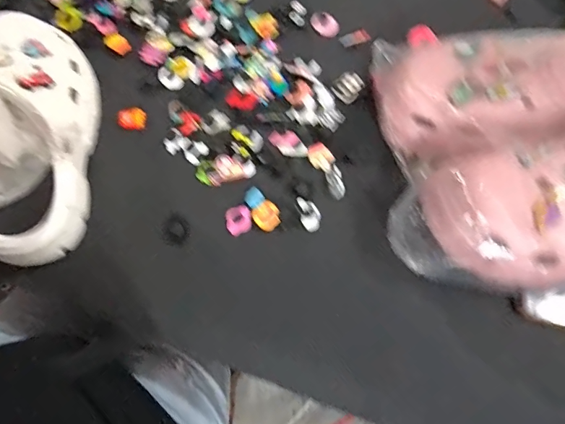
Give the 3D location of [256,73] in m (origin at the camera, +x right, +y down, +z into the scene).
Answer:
(-0.030, -0.154, 0.465)

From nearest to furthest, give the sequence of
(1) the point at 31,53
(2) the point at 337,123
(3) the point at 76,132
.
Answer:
(3) the point at 76,132, (1) the point at 31,53, (2) the point at 337,123

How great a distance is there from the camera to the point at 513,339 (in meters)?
0.401

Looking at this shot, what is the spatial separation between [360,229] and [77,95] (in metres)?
0.319

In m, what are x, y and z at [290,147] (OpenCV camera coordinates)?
(0.007, -0.067, 0.439)

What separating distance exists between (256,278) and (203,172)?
0.472 ft

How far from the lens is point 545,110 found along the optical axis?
0.370 metres

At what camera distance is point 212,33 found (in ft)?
1.590

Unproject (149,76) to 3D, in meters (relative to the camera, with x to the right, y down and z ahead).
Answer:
(-0.150, -0.151, 0.455)

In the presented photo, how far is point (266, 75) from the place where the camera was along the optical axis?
466 mm

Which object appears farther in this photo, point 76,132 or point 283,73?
point 283,73

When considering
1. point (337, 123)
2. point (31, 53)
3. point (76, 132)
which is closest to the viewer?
point (76, 132)

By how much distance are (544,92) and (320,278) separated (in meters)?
0.263

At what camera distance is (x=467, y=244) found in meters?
0.359

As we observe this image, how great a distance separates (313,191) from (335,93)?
0.121 m

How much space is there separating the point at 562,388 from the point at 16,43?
1.889 feet

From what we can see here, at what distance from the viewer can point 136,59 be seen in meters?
0.459

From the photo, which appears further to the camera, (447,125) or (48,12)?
(48,12)

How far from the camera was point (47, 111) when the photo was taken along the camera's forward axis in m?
0.348

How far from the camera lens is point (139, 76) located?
1.490ft

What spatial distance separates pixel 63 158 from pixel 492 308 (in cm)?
40.9

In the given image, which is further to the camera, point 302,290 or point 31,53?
point 302,290

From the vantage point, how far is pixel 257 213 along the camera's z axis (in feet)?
1.337
